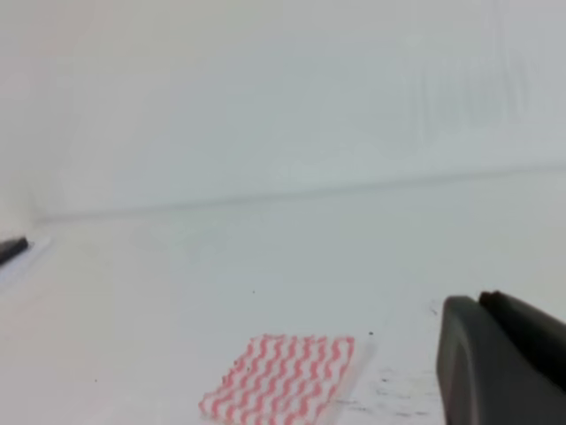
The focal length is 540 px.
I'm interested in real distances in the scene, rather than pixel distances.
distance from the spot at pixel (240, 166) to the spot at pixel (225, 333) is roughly 294 mm
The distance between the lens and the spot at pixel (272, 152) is 705 mm.
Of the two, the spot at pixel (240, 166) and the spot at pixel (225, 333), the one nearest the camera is the spot at pixel (225, 333).
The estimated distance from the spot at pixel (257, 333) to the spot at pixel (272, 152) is 294 mm.
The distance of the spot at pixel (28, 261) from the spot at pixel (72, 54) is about 306 mm.
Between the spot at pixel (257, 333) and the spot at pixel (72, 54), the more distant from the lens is the spot at pixel (72, 54).
